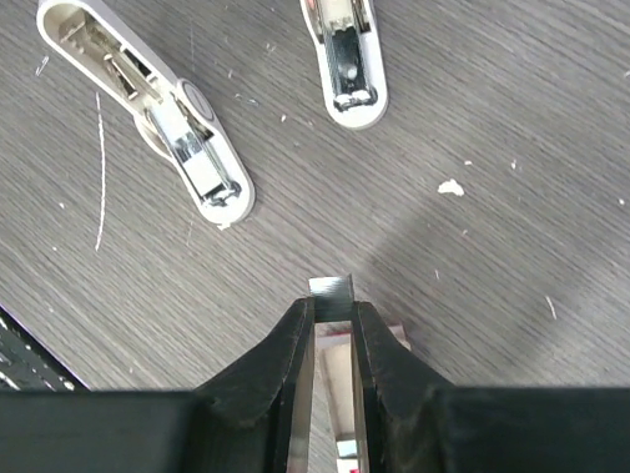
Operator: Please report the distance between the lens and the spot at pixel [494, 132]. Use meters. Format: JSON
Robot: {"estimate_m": 0.204}
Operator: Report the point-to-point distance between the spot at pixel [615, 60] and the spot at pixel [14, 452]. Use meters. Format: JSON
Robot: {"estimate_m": 0.229}
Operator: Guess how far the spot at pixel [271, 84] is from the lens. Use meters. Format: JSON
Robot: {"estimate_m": 0.231}
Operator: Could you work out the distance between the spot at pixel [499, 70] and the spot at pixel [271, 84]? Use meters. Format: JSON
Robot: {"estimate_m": 0.102}
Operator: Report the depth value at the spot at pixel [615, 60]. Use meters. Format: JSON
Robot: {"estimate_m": 0.192}
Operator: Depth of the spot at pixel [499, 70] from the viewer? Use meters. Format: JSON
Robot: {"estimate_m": 0.204}
